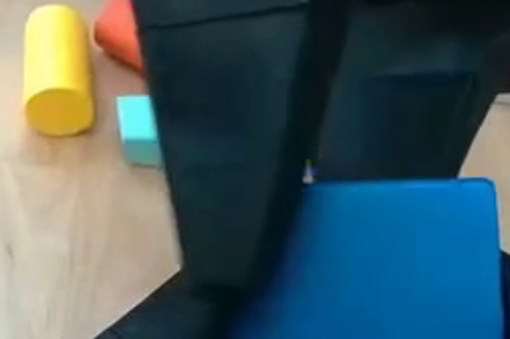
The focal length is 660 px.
Suppose the yellow cylinder at (55, 63) gets carried past the blue block at (373, 319) to its far side. Would it go left or right across the image?
Answer:
right
To make the orange block at (113, 25) bump the blue block at (373, 319) by a sideways shove, should the shove go leftward or rightward, as the camera sees it?
Answer:
rightward
A curtain drawn across the picture starting from the right side would cover which first, the yellow cylinder at (55, 63) or the light-blue block at (136, 124)?
Answer:
the light-blue block
In a selfie-style mirrored version of this photo, is the orange block at (113, 25) on the right side?
Answer:
yes
For a person standing where the camera is and facing the same way, which hand, right or left, is nearer to the light-blue block at (136, 124)?
Answer:
left
